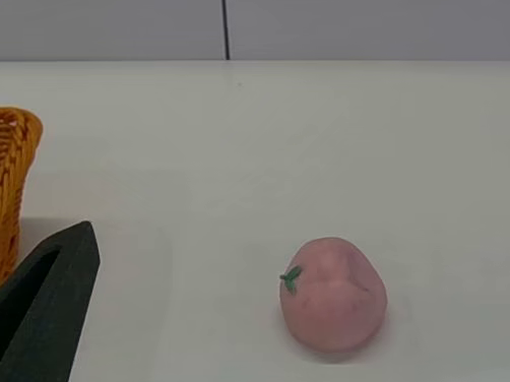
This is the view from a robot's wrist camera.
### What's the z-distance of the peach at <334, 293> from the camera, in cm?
Approximately 44.1cm.

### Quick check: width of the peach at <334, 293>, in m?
Approximately 0.074m.

